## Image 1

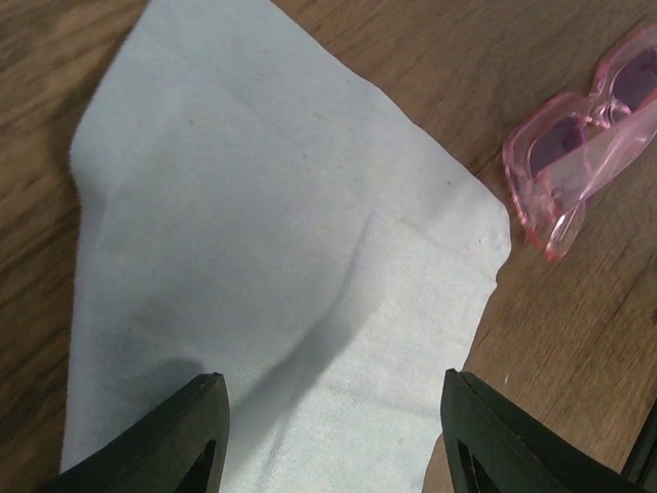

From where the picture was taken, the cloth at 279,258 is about 0.10 m away.
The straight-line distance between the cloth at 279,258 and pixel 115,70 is 0.05 m.
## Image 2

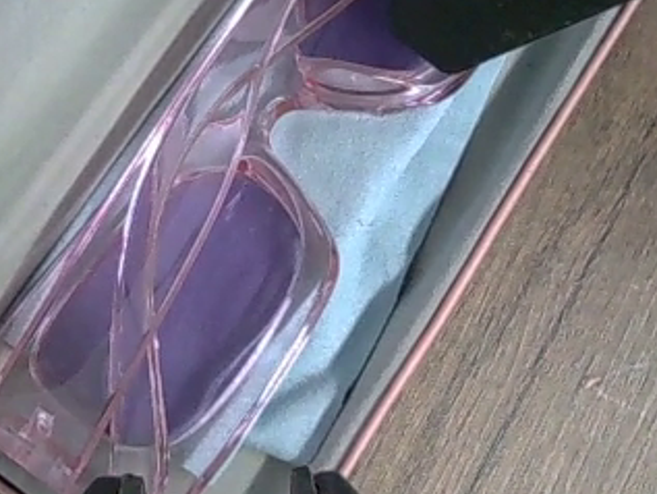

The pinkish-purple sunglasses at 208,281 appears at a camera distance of 0.15 m.
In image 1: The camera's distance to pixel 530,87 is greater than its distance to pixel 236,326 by 0.06 m.
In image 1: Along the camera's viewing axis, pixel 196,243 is 0.09 m out.
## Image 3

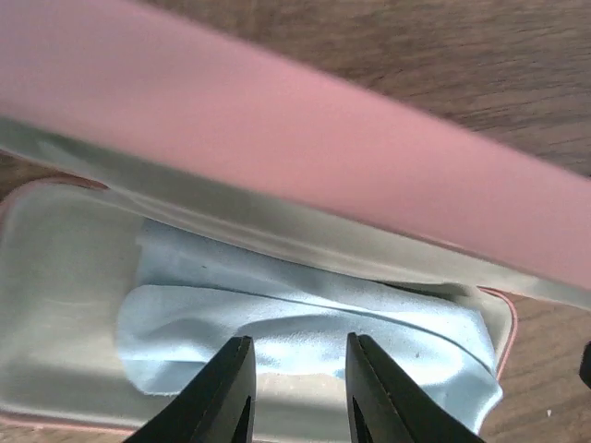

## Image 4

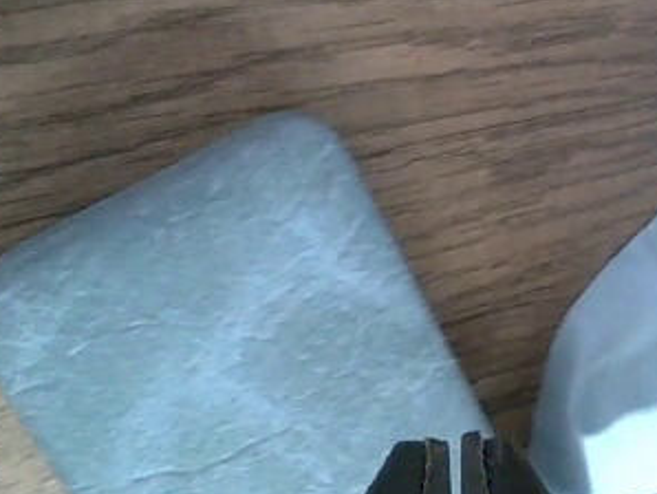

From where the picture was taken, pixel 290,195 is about 0.15 m away.
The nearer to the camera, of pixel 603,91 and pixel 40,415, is pixel 40,415.
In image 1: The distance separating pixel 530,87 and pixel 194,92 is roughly 0.13 m.
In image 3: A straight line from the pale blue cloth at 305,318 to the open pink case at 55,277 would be 0.08 m long.
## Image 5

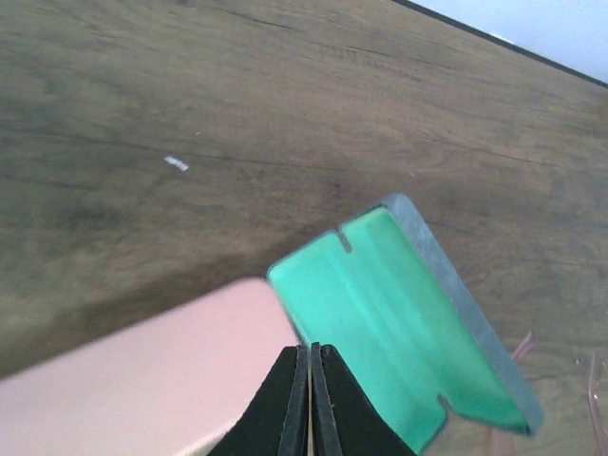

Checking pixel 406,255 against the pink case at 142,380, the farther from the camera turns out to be pixel 406,255.
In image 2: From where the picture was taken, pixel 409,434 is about 0.16 m away.
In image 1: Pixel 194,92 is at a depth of 0.09 m.
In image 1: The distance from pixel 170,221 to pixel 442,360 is 0.10 m.
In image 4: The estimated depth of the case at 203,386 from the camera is 0.15 m.
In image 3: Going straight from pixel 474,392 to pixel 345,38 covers 0.13 m.
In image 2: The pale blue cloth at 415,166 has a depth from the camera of 0.16 m.
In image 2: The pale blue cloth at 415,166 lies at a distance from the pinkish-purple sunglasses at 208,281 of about 0.05 m.
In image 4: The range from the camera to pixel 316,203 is 0.15 m.
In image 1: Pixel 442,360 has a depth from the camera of 0.14 m.
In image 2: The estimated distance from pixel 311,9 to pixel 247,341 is 0.07 m.
